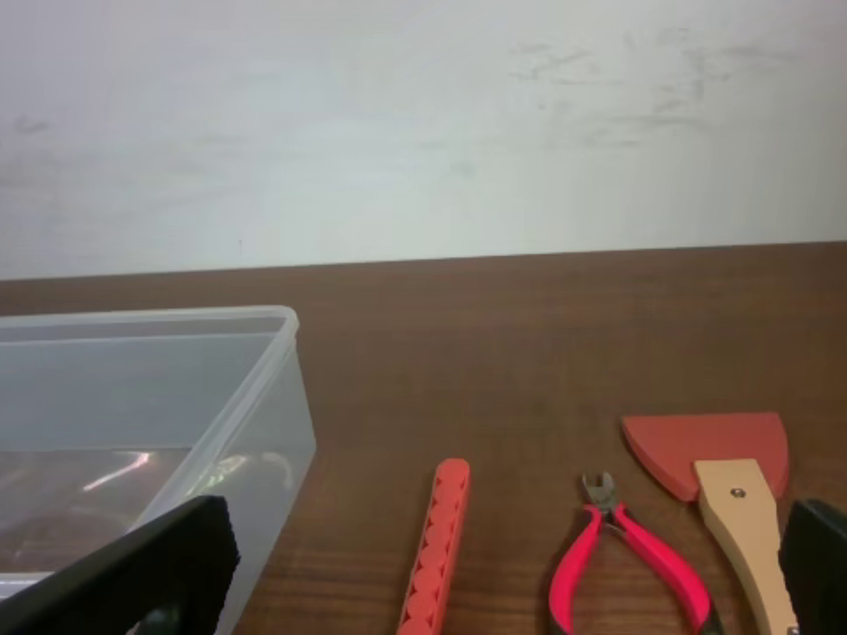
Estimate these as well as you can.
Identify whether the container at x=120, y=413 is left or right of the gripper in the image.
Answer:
left
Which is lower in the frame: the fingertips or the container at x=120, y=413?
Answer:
the fingertips
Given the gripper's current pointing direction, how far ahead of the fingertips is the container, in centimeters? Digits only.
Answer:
24.3
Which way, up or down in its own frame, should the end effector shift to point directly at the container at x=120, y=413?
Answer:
down
